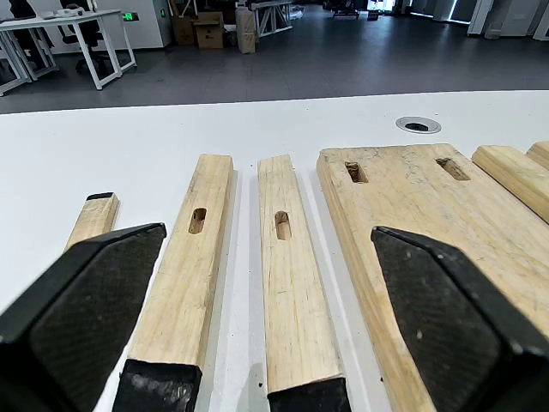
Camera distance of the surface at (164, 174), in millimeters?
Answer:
289 millimeters
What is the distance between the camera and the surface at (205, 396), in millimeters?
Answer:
132 millimeters
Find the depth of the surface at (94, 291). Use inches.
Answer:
2.4 inches
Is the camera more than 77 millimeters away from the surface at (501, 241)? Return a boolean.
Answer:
True
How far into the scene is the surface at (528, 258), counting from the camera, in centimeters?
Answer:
16.0 centimeters
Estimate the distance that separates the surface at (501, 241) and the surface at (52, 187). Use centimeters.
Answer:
40.3 centimeters
